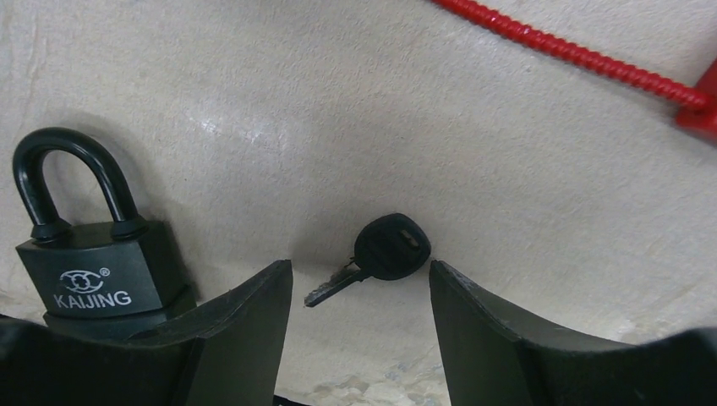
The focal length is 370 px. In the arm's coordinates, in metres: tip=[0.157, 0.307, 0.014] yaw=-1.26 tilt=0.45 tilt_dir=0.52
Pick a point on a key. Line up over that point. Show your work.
Key: pixel (391, 245)
Spot straight below the gripper: (361, 269)
Error right in the image ≈ 0.012 m
Error up in the image ≈ 0.012 m
Image right, in the arm's axes = (cos(yaw), sin(yaw)) = (cos(-1.26), sin(-1.26)) = (0.306, -0.952)
Image up, in the arm's axes = (-sin(yaw), cos(yaw)) = (0.952, 0.306)
Move = error right × image right + error up × image up = 0.012 × (0.306, -0.952) + 0.012 × (0.952, 0.306) = (0.015, -0.008) m
New position = tip + move = (0.157, 0.307) + (0.015, -0.008) = (0.172, 0.299) m
Length of the move = √(0.015² + (-0.008)²) = 0.017 m
Lined up to begin with (within 0.02 m)? 0.017 < 0.02, so yes
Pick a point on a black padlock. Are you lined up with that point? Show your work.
Black padlock: pixel (106, 268)
Spot straight below the gripper: (361, 269)
Error right in the image ≈ -0.093 m
Error up in the image ≈ 0.009 m
Image right, in the arm's axes = (cos(yaw), sin(yaw)) = (cos(-1.26), sin(-1.26)) = (0.306, -0.952)
Image up, in the arm's axes = (-sin(yaw), cos(yaw)) = (0.952, 0.306)
Move = error right × image right + error up × image up = -0.093 × (0.306, -0.952) + 0.009 × (0.952, 0.306) = (-0.020, 0.091) m
New position = tip + move = (0.157, 0.307) + (-0.020, 0.091) = (0.137, 0.398) m
Length of the move = √((-0.020)² + 0.091²) = 0.093 m
Lined up (within 0.02 m)? 0.093 ≥ 0.02, so no
